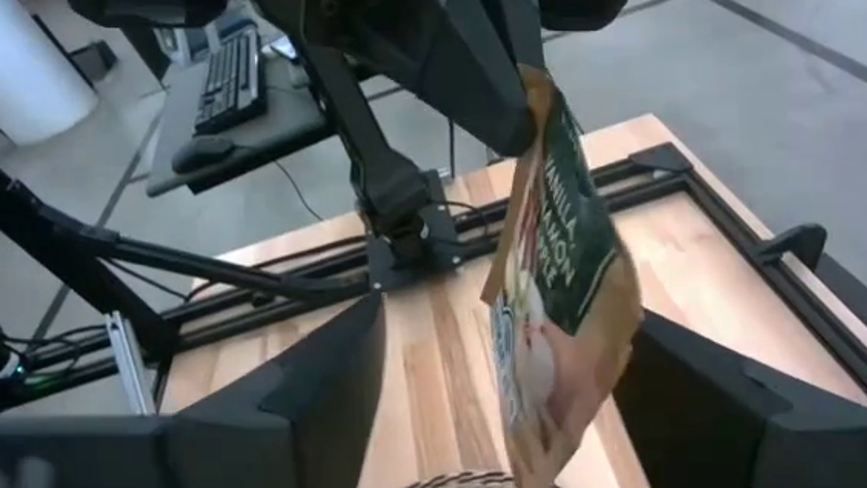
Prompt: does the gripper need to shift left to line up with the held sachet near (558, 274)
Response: No

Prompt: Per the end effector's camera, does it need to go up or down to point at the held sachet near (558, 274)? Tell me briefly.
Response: Up, in the image.

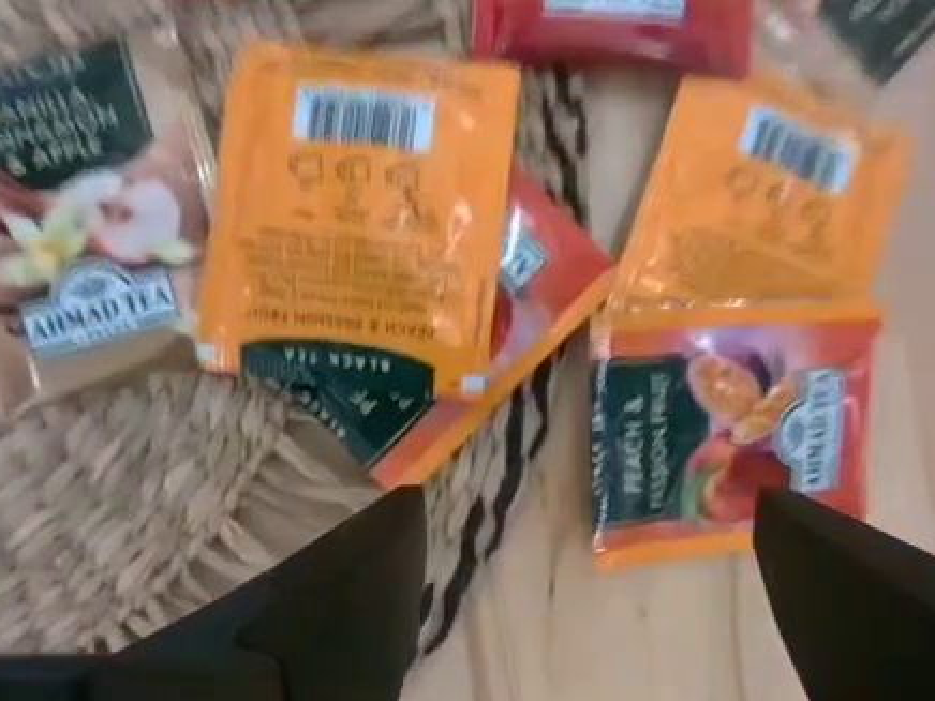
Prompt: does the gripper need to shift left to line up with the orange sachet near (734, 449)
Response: No

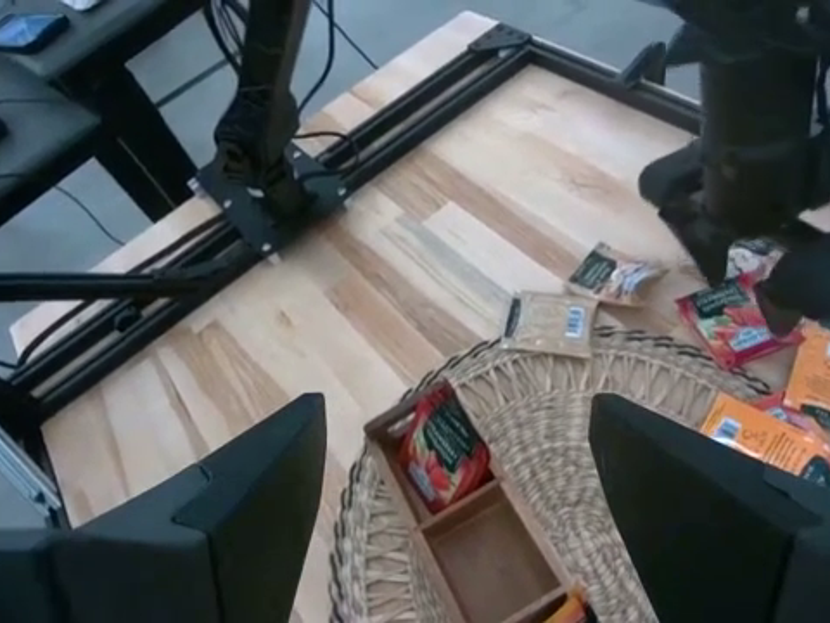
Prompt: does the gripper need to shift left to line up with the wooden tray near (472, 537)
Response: No

